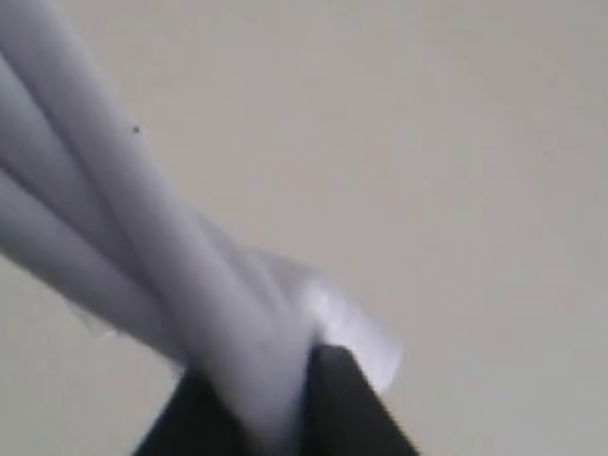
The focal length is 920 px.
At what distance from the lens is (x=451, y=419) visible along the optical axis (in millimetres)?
475

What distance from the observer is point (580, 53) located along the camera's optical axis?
1.752 feet

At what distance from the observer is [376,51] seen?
48.1 centimetres

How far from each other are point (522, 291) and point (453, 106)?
0.105 metres

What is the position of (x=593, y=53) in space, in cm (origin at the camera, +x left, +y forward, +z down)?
(-16.7, 53.8, -10.1)

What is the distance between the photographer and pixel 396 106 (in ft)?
1.583

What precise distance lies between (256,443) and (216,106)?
36.0cm

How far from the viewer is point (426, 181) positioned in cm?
48.5

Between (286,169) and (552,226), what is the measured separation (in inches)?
6.22

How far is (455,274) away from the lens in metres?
0.486

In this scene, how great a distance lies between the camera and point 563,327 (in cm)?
50.8

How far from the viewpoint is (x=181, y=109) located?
0.436 metres

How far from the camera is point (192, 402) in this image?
0.101 metres

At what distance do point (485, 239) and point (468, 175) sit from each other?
35 millimetres

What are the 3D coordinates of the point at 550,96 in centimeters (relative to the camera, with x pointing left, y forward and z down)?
(-13.8, 52.2, -7.4)

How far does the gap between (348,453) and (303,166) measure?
0.372 meters

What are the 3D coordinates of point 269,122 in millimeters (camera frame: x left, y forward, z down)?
(17, 453, -52)

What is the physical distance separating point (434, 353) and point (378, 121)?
0.122 m
